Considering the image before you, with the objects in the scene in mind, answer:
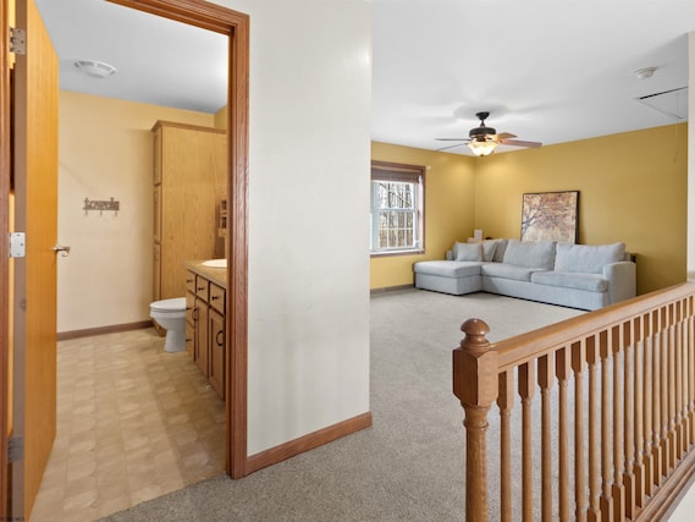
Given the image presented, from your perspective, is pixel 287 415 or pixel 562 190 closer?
pixel 287 415

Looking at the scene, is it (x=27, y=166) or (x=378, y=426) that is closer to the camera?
(x=27, y=166)

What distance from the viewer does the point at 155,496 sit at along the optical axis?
1766mm

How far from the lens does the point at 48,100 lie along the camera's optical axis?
1.92 metres

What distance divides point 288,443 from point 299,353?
437 millimetres

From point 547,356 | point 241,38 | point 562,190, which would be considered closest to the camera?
point 547,356

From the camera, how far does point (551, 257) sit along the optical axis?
6.48 meters

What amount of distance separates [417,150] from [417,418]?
225 inches

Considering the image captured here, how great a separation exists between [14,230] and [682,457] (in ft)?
9.99

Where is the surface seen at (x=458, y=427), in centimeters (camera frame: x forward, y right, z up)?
(230, 63, -94)

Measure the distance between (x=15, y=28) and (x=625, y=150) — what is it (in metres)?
7.00

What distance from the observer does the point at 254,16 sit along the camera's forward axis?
72.9 inches

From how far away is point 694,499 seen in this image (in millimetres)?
1971

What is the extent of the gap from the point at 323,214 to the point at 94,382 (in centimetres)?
222

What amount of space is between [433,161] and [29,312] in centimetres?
684

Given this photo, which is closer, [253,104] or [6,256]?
[6,256]

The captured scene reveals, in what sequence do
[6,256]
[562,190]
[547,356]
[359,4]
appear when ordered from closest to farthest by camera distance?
[547,356] → [6,256] → [359,4] → [562,190]

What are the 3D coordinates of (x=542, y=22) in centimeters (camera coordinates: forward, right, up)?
(275, 133, 162)

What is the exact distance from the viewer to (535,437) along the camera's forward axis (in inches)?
88.4

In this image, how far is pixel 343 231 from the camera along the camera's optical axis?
2213 mm

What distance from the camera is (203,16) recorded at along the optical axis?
5.71 feet

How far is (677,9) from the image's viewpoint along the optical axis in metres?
2.52

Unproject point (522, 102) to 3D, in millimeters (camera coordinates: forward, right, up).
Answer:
(4541, 1966, 1784)
